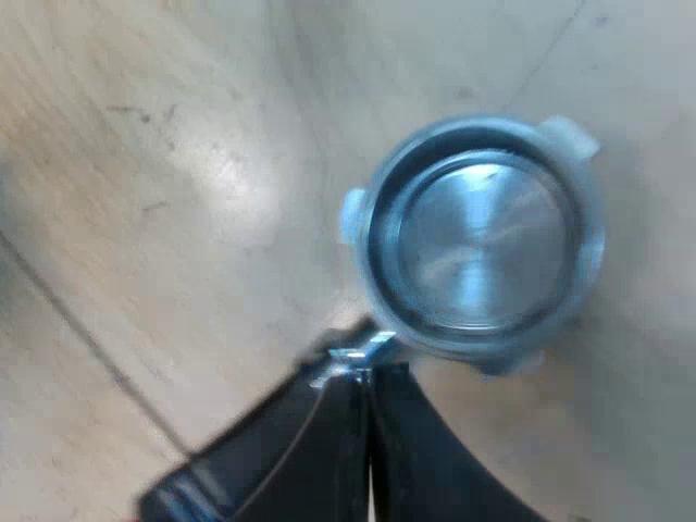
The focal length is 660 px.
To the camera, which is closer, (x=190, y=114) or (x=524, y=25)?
(x=524, y=25)

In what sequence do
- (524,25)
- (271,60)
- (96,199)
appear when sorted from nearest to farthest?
(524,25)
(271,60)
(96,199)

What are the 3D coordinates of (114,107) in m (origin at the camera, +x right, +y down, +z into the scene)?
(-0.084, -0.057, 0.230)

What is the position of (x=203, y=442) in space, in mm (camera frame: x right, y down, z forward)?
(-52, 57, 224)

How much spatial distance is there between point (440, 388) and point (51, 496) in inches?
5.92

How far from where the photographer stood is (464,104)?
19.3 cm

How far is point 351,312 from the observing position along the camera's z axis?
20.6 centimetres

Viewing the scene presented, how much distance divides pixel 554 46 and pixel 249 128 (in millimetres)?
95

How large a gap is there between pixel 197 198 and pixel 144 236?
0.024 meters

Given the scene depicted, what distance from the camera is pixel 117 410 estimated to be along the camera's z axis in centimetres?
23.4

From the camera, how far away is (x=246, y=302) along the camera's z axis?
0.713ft

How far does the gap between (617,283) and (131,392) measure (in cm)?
16.3

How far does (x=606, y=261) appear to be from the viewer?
0.601ft

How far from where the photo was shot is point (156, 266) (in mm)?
227

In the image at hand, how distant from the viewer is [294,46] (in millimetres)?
208

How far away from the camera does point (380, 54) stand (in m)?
0.200

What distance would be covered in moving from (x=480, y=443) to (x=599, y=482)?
0.111 ft

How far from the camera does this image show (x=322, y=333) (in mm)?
209

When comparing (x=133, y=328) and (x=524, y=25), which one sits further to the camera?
(x=133, y=328)

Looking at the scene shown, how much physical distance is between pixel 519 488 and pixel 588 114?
4.23 inches

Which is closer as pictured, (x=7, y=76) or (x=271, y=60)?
(x=271, y=60)

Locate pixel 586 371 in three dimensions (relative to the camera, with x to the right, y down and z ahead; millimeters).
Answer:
(64, 27, 186)

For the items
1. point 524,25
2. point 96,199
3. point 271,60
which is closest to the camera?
point 524,25
